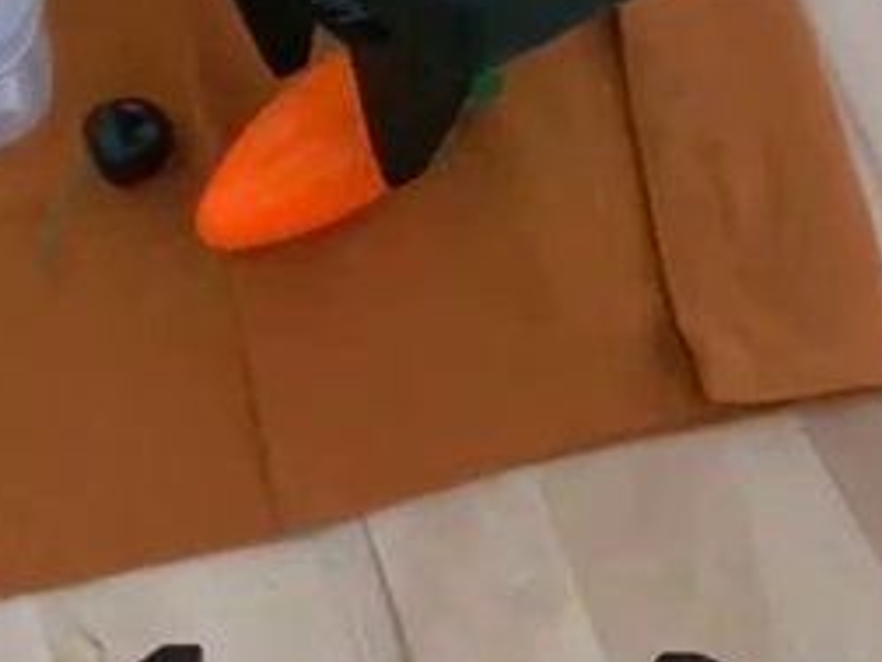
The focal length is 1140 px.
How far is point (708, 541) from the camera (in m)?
0.296
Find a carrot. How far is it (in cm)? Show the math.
Pixel: (299, 180)
Edges: (262, 112), (302, 232)
Size in the image = sqrt((302 - 262)**2 + (232 - 112)**2) = 126 px
True size ~ 3.3 cm
Distance from the camera = focal length * true size / size in the image = 1140 * 3.3 / 126 = 29.9 cm
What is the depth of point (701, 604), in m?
0.293
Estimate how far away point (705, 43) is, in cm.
31.6
